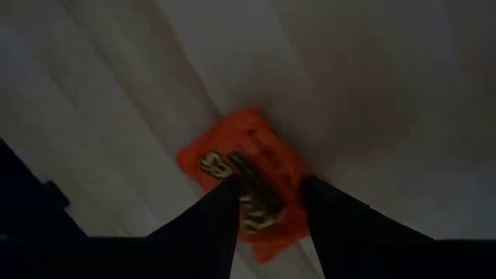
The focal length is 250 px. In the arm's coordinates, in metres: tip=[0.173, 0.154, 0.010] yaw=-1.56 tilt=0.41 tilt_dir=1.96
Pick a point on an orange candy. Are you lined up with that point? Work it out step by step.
Orange candy: at (248, 155)
Where the gripper would land: (274, 184)
Error right in the image ≈ -0.012 m
Error up in the image ≈ 0.012 m
Image right, in the arm's axes = (cos(yaw), sin(yaw)) = (cos(-1.56), sin(-1.56)) = (0.011, -1.000)
Image up, in the arm's axes = (-sin(yaw), cos(yaw)) = (1.000, 0.011)
Move = error right * image right + error up * image up = -0.012 * (0.011, -1.000) + 0.012 * (1.000, 0.011) = (0.012, 0.012) m
Goal = tip + move = (0.173, 0.154) + (0.012, 0.012) = (0.185, 0.166) m
Length of the move = sqrt(0.012^2 + 0.012^2) = 0.017 m
Lined up (within 0.02 m)? 0.017 < 0.02, so yes
